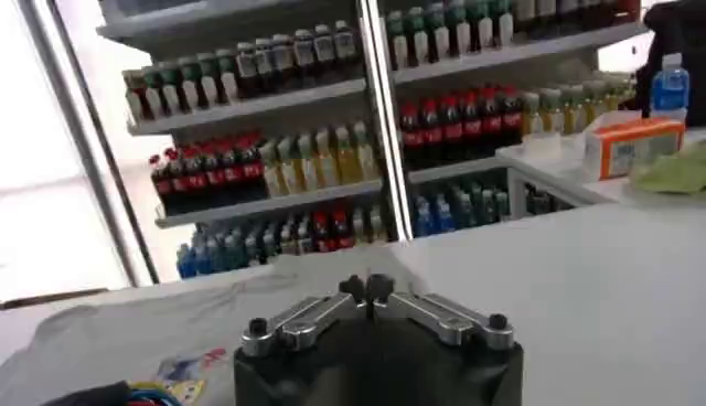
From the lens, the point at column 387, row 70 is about 1141 millimeters away.
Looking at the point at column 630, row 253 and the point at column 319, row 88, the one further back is the point at column 319, row 88.
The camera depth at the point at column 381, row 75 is 1137 millimeters.
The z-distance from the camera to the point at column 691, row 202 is 556 millimeters.
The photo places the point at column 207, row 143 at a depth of 1499 millimeters.
